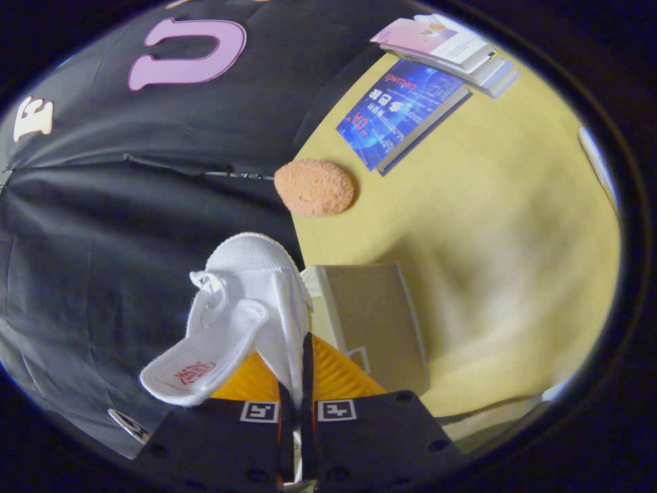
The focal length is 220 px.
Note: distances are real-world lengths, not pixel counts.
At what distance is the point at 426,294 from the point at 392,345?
106mm

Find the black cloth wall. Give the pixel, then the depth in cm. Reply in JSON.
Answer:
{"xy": [115, 239], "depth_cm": 39.4}

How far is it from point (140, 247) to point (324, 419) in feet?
2.065

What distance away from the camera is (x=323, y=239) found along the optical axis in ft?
1.692

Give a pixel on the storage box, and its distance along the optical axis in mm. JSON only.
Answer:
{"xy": [382, 321], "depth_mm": 270}

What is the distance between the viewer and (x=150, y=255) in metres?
0.454

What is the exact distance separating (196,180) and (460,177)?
714mm

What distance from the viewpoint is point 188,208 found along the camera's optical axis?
0.578m

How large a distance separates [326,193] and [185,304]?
0.465m

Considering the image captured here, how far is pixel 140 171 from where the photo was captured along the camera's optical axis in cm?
48.4

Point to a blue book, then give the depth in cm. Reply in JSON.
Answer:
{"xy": [402, 113], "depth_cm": 29.7}

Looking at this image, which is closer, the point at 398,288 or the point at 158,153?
the point at 398,288

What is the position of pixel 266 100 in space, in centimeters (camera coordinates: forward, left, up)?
(50.2, 15.9, 49.2)

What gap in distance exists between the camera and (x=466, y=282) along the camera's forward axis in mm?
265

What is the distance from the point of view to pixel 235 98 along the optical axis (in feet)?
1.514

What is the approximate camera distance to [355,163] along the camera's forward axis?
1.436ft

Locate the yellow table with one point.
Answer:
[505,225]

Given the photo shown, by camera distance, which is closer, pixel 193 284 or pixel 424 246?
pixel 424 246

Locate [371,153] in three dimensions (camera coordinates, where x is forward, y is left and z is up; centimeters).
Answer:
(35.7, -8.0, 18.6)

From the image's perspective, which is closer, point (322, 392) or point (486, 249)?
point (322, 392)

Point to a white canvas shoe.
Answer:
(259, 301)

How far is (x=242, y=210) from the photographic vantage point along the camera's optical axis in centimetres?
68.0
